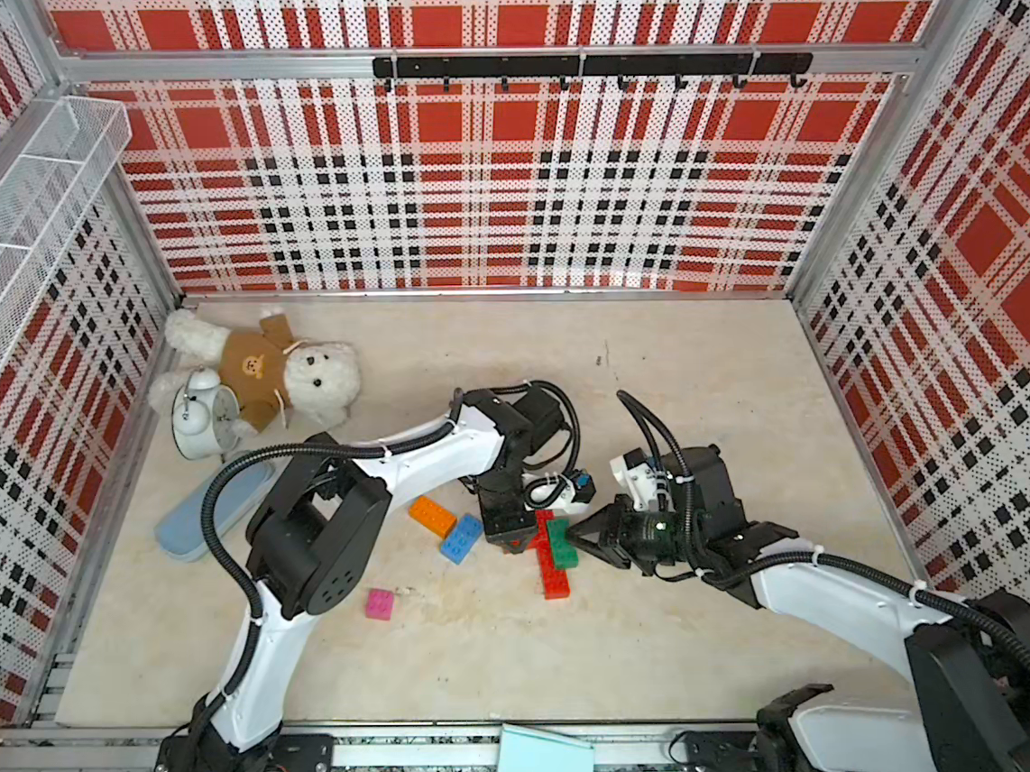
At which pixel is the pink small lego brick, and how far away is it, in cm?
(381, 604), 85.8 cm
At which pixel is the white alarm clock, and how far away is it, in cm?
(206, 420), 93.1 cm
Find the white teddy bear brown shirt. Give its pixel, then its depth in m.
(276, 376), 1.021 m
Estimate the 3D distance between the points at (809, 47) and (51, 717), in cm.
129.7
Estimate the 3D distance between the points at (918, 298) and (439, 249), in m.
0.764
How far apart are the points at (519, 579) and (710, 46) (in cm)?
77.9
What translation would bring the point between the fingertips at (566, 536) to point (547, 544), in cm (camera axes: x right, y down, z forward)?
-2.0, 2.1, 3.7
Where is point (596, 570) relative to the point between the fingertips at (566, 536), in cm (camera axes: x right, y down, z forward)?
4.8, 5.9, 4.6
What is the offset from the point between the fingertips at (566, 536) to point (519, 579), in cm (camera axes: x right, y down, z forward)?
-5.8, 6.8, 3.7
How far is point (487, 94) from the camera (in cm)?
97.1
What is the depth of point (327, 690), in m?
0.812
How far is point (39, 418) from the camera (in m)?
0.893
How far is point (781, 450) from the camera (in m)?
1.020
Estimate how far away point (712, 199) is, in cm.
113.1
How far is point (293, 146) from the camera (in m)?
1.043
